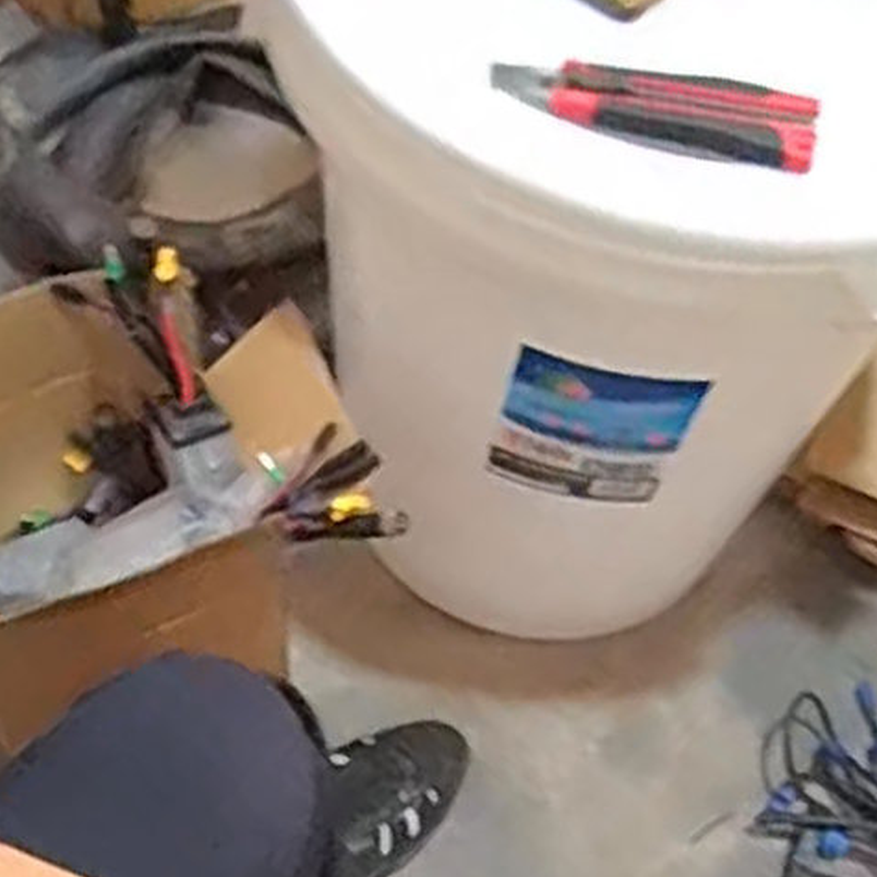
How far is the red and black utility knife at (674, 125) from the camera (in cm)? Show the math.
Edges: (489, 81), (816, 138)
Real size across the line of sight ≈ 15.5 cm
Size in the image = √((816 − 489)² + (138 − 81)²) = 332 px
Focal length ≈ 1280 px
Depth = focal length × real size ÷ size in the image = 1280 × 15.5 ÷ 332 = 59.8 cm
